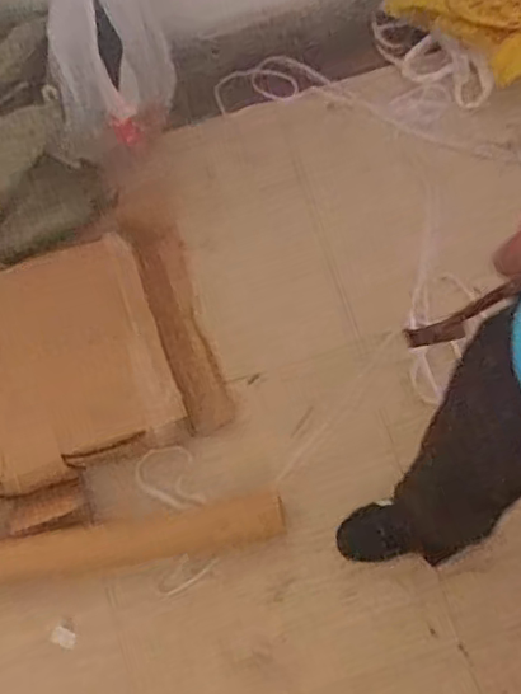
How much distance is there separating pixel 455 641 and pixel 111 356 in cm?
80.5

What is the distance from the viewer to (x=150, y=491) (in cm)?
130.1

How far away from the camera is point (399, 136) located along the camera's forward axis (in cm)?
149.9

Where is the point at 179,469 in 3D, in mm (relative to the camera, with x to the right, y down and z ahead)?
(-148, 226, 1315)

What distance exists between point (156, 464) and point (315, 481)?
0.964 feet

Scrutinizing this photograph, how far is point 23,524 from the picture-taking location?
1.295m

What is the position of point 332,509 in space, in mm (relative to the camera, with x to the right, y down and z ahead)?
(132, 298, 1298)

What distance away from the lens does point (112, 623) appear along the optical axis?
126.4 cm

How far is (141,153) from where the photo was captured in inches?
57.89

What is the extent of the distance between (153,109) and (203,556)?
903mm

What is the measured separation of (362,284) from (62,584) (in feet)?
2.637

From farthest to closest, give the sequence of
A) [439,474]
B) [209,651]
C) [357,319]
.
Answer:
[357,319] > [209,651] > [439,474]

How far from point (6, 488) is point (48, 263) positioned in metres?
0.420

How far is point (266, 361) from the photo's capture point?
4.581 ft

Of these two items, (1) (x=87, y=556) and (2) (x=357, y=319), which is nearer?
(1) (x=87, y=556)

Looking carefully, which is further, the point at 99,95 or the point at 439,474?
the point at 99,95

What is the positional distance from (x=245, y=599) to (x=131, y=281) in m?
0.631

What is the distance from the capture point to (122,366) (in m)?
1.346

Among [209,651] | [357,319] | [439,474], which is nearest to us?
[439,474]

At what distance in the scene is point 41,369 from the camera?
132.2 centimetres

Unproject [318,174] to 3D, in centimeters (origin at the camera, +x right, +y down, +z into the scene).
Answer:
(12.1, -35.6, 149.7)

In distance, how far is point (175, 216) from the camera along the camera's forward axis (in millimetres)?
1454

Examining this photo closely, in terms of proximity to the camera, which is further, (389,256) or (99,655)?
(389,256)
